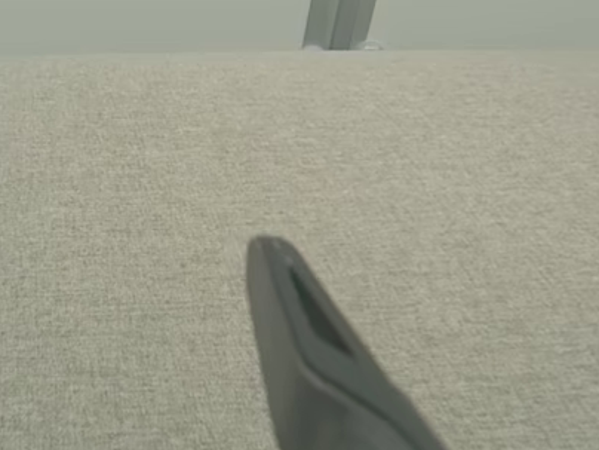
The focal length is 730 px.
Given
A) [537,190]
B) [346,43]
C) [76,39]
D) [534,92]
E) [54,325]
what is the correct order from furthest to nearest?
[346,43]
[76,39]
[534,92]
[537,190]
[54,325]

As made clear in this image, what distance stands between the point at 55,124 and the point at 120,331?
14.3 centimetres

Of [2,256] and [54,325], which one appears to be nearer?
[54,325]

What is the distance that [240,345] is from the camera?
237 mm

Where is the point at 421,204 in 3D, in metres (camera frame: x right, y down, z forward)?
(0.047, -0.009, 0.319)

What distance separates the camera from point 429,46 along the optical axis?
0.855m

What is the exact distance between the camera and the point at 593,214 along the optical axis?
13.07 inches

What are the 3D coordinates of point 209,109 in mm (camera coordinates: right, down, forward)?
(-43, -59, 367)

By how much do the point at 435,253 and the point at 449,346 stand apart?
0.048 meters

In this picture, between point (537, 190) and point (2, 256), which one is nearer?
point (2, 256)

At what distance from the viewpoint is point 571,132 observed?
0.394m

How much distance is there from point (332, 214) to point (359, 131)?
75mm

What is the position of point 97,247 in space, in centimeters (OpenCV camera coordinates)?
(-7.2, 0.8, 26.1)

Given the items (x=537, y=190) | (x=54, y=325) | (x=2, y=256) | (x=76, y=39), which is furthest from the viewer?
(x=76, y=39)

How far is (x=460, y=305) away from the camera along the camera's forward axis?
27.2cm

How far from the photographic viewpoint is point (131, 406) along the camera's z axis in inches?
8.25

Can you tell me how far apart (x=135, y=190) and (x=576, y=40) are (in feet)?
2.396

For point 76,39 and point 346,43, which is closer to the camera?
point 76,39

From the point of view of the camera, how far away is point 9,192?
28.0 centimetres

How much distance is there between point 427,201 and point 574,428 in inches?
4.34

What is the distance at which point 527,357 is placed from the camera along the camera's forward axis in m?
0.259

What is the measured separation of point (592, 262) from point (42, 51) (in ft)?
1.847

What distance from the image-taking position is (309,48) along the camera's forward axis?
2.640 ft
